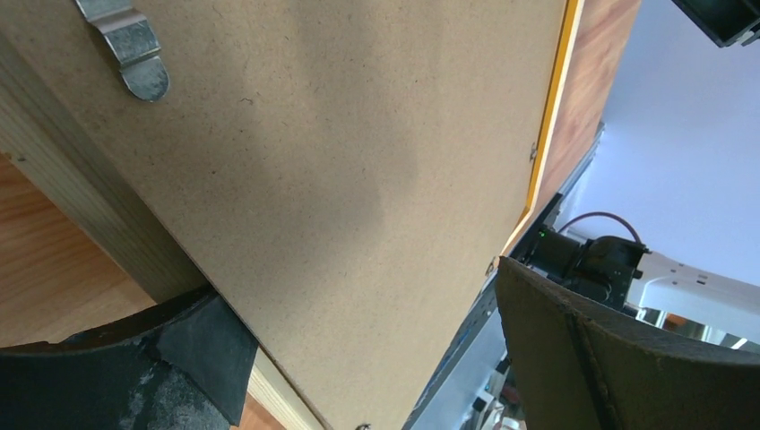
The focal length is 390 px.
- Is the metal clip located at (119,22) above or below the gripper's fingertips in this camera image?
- Above
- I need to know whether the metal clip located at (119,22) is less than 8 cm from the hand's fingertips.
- No
